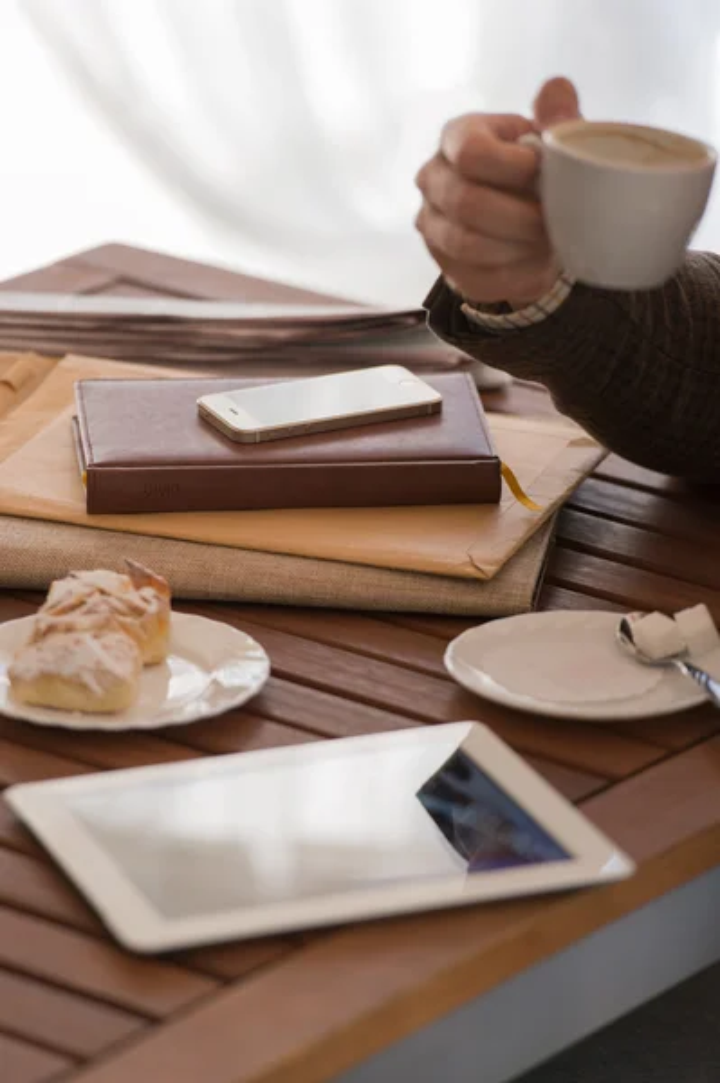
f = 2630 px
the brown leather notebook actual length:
209 millimetres
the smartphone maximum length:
120 millimetres
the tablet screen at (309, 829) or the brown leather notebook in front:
the tablet screen
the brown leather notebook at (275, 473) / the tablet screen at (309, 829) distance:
290 millimetres
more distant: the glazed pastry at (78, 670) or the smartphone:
the smartphone
